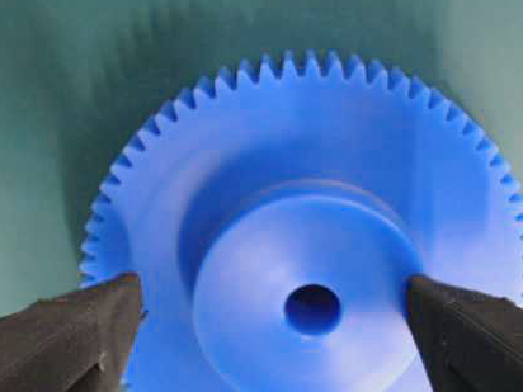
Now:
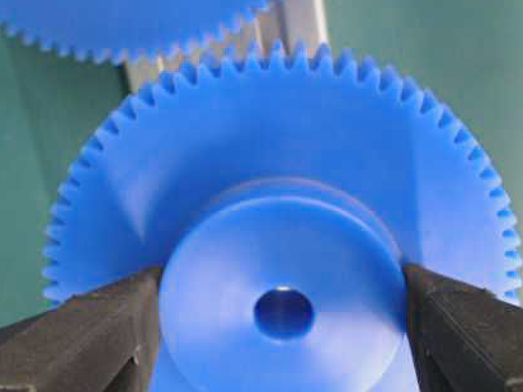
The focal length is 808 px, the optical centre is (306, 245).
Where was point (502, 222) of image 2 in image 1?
moved
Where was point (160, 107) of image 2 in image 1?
moved
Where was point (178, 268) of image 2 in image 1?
moved
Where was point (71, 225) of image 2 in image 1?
moved
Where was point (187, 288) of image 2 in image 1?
moved
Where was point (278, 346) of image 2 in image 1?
moved
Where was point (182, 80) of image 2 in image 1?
moved
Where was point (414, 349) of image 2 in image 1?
moved
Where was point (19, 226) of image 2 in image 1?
out of view
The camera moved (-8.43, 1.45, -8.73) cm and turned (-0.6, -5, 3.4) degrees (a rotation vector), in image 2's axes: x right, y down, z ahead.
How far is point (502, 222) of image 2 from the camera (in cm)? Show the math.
Same point in image 1: it moved, so can't triangulate
Depth ≈ 16.4 cm
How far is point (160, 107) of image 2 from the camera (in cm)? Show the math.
Same point in image 1: it moved, so can't triangulate
Depth ≈ 15.2 cm
